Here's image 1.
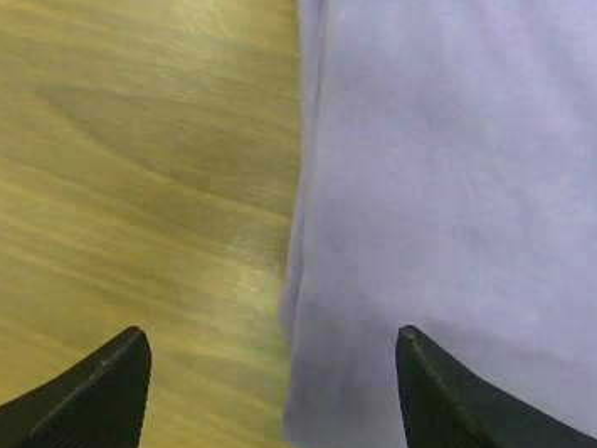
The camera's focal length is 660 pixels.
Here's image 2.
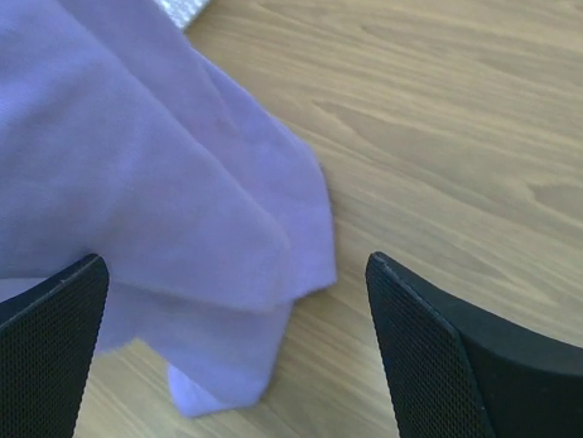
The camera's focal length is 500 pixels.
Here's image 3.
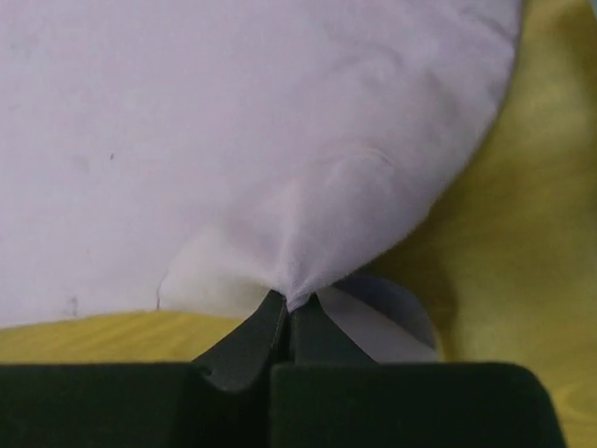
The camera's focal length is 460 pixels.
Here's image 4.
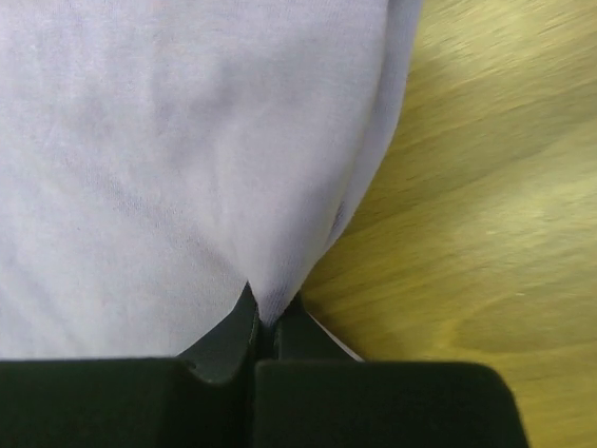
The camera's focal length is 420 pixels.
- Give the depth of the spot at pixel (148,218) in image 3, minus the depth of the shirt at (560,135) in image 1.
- 13.1 centimeters
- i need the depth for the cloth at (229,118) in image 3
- 26.3 centimeters
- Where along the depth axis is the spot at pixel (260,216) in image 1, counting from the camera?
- 20.1 centimeters
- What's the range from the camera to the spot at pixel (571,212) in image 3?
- 18.5 centimeters
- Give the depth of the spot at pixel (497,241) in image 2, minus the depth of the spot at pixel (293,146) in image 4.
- 21.7 centimeters
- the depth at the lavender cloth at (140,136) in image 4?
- 15.2 centimeters
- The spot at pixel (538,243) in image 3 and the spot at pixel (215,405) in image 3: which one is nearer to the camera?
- the spot at pixel (215,405) in image 3
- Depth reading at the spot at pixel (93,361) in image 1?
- 12.3 centimeters
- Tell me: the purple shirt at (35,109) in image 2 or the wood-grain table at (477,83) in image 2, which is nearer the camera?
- the purple shirt
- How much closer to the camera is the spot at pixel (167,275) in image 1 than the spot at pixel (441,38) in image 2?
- 23.0 centimeters
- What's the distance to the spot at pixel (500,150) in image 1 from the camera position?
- 18.2 centimeters
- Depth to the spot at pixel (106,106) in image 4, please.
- 15.1 centimeters
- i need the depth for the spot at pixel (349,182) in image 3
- 23.3 centimeters
